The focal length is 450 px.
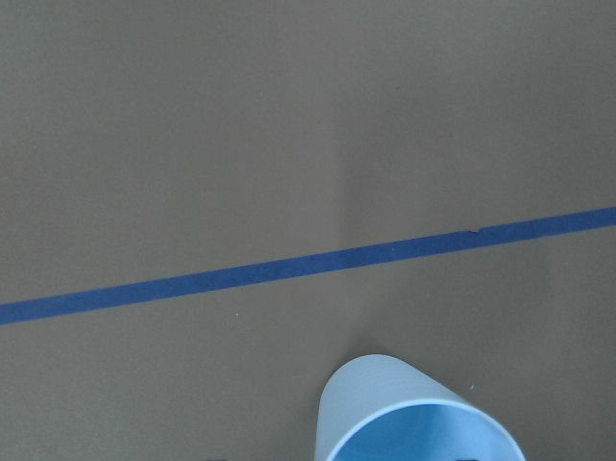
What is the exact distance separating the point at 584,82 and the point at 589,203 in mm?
64

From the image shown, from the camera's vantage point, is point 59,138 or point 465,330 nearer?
point 59,138

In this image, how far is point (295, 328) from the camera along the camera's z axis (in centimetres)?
23.2

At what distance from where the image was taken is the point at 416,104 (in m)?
0.229

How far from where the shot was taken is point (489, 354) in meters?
0.242

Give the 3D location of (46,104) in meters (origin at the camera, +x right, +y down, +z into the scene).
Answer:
(-0.126, -0.061, 0.215)

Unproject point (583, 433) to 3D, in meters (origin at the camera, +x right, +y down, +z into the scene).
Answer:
(0.155, 0.114, 0.249)

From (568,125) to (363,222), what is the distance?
12.1 centimetres

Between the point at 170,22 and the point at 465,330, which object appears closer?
the point at 170,22

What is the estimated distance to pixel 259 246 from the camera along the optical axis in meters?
0.228

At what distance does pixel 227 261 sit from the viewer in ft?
0.744

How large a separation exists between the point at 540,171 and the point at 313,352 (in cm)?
15.3

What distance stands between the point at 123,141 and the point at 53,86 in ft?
0.137

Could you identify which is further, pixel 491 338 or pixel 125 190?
pixel 491 338

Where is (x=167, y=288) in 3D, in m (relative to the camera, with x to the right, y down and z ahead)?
(-0.071, 0.029, 0.225)

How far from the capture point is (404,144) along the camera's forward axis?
23.0 cm

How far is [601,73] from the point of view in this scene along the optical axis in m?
0.236

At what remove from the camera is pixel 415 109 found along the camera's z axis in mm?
230

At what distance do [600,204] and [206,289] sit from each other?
21.4 centimetres

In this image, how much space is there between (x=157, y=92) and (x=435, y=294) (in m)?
0.174

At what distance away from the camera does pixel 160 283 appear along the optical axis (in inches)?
8.85
